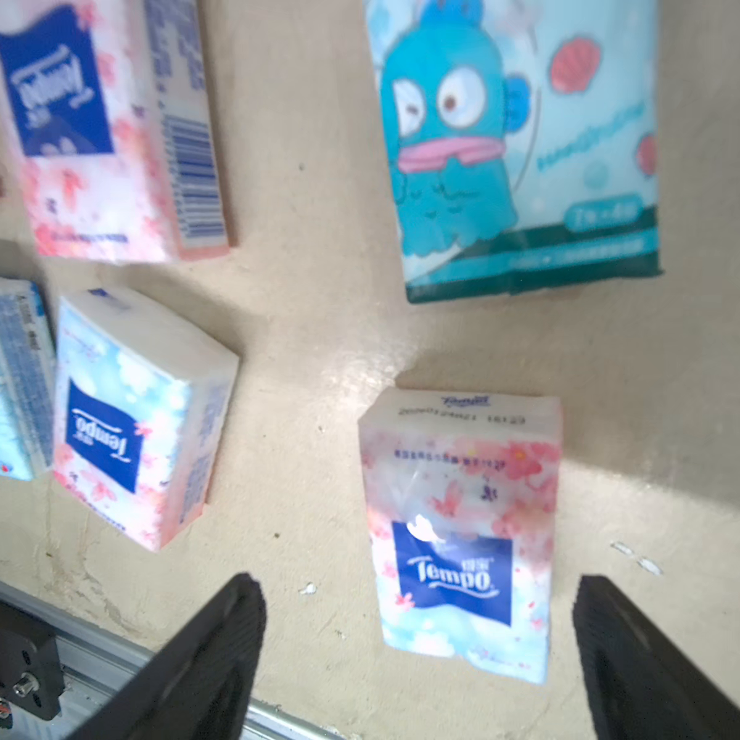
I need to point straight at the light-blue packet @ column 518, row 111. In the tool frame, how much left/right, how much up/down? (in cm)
1.8 cm to the right, then 9.3 cm up

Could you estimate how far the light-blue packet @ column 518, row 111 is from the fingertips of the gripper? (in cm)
~9.9 cm

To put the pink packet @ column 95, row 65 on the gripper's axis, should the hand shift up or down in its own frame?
up

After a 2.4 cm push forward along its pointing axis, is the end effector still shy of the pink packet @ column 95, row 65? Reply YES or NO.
YES

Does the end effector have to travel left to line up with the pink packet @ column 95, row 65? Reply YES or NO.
YES

